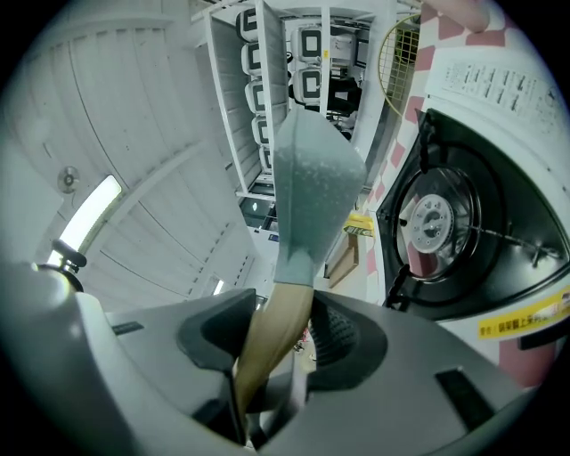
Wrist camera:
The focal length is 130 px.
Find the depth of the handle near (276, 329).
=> 0.06 m.
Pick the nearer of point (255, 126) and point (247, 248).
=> Point (255, 126).
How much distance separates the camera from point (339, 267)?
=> 2.82 m.
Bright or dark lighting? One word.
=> Bright
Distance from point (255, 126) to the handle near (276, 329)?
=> 1.47 m.
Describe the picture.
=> A fisheye view shows a gripper holding a spatula with a pale blue-green blade and a wooden handle, beside a gas stove and shelves in a white room.
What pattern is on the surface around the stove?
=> It has a pink-red and white checkered pattern.
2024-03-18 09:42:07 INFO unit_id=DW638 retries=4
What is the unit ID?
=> The unit ID is DW638.
